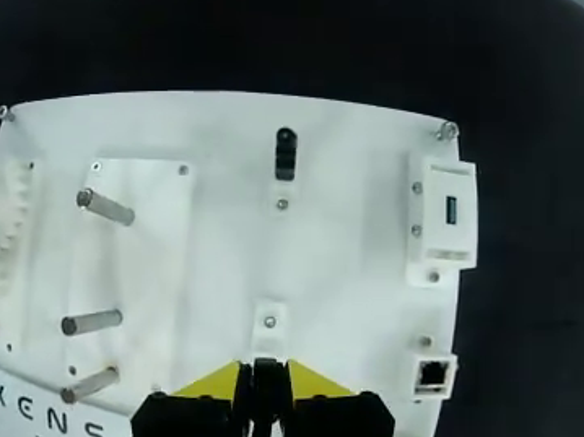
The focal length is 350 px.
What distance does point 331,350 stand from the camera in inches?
5.88

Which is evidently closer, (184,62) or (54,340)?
(54,340)

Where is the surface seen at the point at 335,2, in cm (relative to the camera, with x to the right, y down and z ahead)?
(3.0, -14.4, 19.4)

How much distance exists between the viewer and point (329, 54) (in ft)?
0.608

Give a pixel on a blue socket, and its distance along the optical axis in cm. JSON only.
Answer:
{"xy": [448, 210], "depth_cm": 14.2}

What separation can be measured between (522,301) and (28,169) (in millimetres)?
297

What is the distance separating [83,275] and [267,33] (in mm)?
172

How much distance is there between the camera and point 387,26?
0.191 metres

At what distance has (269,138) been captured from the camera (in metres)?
0.168

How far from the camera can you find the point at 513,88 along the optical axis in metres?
0.185

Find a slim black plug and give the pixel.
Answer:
(261, 406)

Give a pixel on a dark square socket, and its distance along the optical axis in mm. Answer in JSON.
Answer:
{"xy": [431, 374], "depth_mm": 133}

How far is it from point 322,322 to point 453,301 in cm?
6.6

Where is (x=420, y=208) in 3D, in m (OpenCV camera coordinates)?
(0.057, -0.005, 0.146)

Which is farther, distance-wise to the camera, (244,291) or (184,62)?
(184,62)

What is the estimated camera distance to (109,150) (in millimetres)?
166

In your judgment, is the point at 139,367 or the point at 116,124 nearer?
the point at 139,367

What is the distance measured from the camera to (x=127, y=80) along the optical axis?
18.1 cm

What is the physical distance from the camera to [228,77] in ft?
0.595

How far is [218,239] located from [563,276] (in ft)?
0.672
